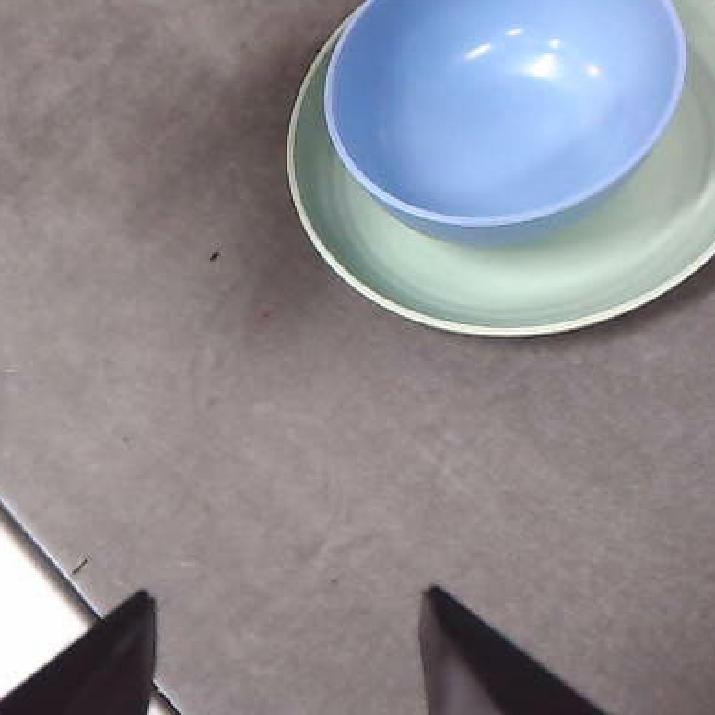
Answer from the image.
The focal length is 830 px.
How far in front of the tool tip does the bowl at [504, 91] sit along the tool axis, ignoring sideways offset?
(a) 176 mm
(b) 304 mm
b
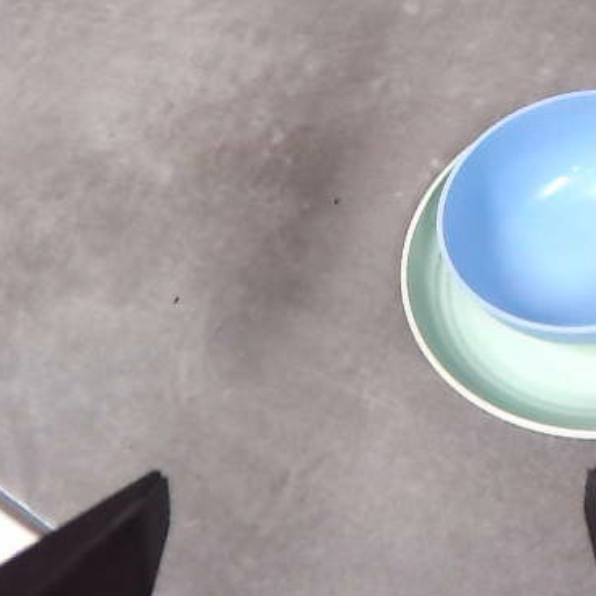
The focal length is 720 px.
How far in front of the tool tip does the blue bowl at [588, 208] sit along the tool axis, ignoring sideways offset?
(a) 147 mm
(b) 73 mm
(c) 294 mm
c
